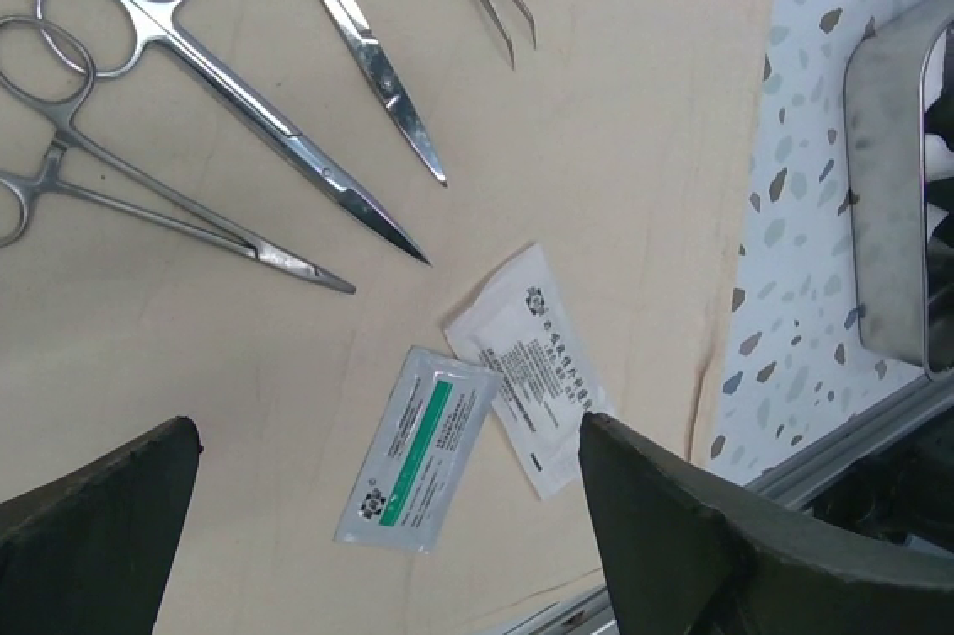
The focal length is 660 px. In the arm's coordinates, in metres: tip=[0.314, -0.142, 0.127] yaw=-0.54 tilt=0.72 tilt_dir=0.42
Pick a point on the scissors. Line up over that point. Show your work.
Scissors: pixel (233, 238)
Spot straight below the gripper: (264, 308)
Error right in the image ≈ -0.010 m
Error up in the image ≈ 0.026 m
Image right, in the arm's axes = (cos(yaw), sin(yaw)) = (cos(-0.54), sin(-0.54)) = (0.858, -0.514)
Image up, in the arm's axes = (-sin(yaw), cos(yaw)) = (0.514, 0.858)
Move = error right × image right + error up × image up = -0.010 × (0.858, -0.514) + 0.026 × (0.514, 0.858) = (0.005, 0.027) m
Goal = tip + move = (0.314, -0.142) + (0.005, 0.027) = (0.319, -0.115) m
Length of the move = √(0.005² + 0.027²) = 0.027 m
Lined up already (within 0.02 m)? 0.027 ≥ 0.02, so no
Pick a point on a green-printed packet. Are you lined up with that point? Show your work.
Green-printed packet: pixel (442, 394)
Spot straight below the gripper: (264, 308)
Error right in the image ≈ 0.076 m
Error up in the image ≈ -0.049 m
Image right, in the arm's axes = (cos(yaw), sin(yaw)) = (cos(-0.54), sin(-0.54)) = (0.858, -0.514)
Image up, in the arm's axes = (-sin(yaw), cos(yaw)) = (0.514, 0.858)
Move = error right × image right + error up × image up = 0.076 × (0.858, -0.514) + (-0.049) × (0.514, 0.858) = (0.040, -0.081) m
Goal = tip + move = (0.314, -0.142) + (0.040, -0.081) = (0.354, -0.223) m
Length of the move = √(0.040² + (-0.081)²) = 0.090 m
Lined up (within 0.02 m)? 0.090 ≥ 0.02, so no
